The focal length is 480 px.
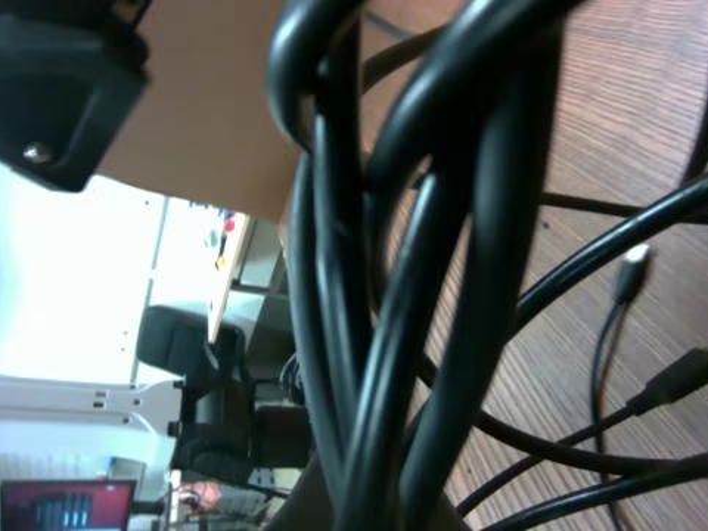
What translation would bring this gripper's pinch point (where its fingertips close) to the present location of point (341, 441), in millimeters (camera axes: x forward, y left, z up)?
(-26, 5, 9)

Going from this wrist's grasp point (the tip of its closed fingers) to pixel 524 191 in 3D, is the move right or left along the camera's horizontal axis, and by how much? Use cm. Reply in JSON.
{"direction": "right", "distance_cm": 1.7}

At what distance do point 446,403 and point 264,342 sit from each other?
295.7 centimetres

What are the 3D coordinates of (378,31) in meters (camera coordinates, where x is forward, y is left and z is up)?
(0.621, -0.033, 0.306)

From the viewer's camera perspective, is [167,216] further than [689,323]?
Yes

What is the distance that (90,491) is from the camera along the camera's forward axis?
140.4cm

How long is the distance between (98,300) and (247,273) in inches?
32.72

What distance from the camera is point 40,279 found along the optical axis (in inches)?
99.81

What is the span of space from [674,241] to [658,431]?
0.08m

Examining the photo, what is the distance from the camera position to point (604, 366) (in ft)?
0.76

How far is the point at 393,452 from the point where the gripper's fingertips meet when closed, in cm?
3.4

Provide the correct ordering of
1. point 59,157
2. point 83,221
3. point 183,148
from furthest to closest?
point 83,221 → point 183,148 → point 59,157

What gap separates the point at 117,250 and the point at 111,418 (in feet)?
7.97

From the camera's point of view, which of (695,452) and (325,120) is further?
(695,452)

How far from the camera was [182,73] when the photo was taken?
792 mm

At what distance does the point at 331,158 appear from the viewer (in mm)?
66

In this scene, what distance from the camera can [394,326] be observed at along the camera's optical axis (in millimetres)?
61

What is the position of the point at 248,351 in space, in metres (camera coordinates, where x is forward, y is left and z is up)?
(2.910, 0.632, -0.521)

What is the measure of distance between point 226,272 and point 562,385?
2072 mm

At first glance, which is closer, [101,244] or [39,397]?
[39,397]

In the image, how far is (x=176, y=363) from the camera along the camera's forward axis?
2.69 meters

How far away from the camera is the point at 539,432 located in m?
0.26

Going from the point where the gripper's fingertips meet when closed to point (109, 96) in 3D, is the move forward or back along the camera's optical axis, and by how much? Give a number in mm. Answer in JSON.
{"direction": "forward", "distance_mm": 39}

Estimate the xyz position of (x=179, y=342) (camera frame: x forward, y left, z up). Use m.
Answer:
(2.677, 0.963, -0.429)

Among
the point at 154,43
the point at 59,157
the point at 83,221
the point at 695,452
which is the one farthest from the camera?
the point at 83,221

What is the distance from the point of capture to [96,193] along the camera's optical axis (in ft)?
7.97

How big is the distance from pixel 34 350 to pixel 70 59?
10.189 ft
